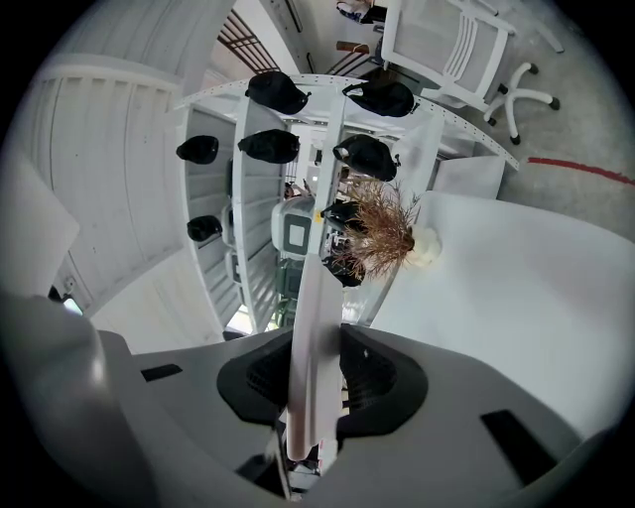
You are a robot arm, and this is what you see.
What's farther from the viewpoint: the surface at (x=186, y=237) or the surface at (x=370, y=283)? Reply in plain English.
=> Between the surface at (x=186, y=237) and the surface at (x=370, y=283), the one lying at greater depth is the surface at (x=186, y=237).
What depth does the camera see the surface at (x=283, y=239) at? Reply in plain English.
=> The surface at (x=283, y=239) sits 82.3 cm from the camera.
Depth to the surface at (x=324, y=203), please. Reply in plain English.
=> The surface at (x=324, y=203) appears at a camera distance of 62.5 cm.
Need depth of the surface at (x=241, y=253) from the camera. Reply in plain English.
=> Looking through the camera, the surface at (x=241, y=253) is about 80.7 cm away.
